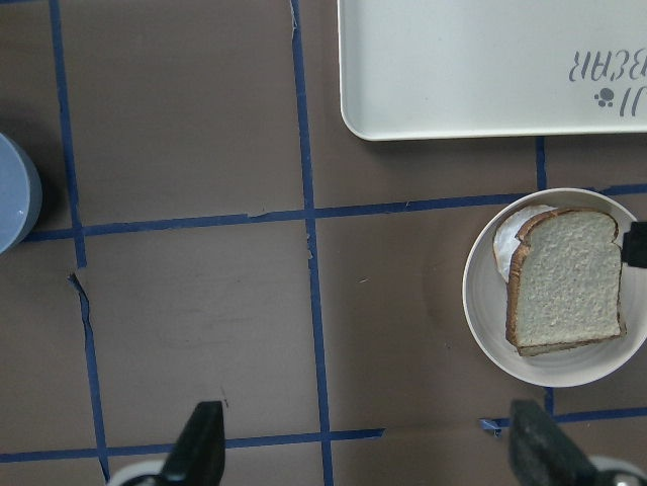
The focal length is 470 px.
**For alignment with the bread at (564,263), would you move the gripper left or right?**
right

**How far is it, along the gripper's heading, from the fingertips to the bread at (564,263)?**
286 millimeters

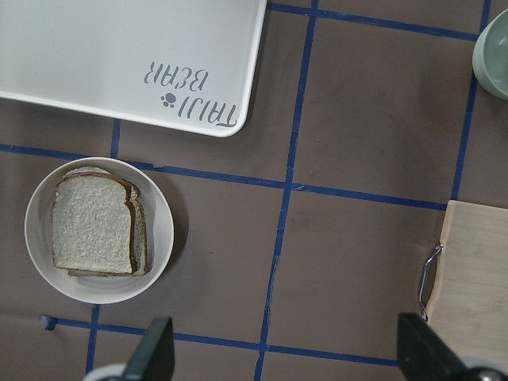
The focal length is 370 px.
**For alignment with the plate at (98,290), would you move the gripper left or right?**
left

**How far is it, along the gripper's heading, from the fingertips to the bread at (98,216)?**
309 millimeters

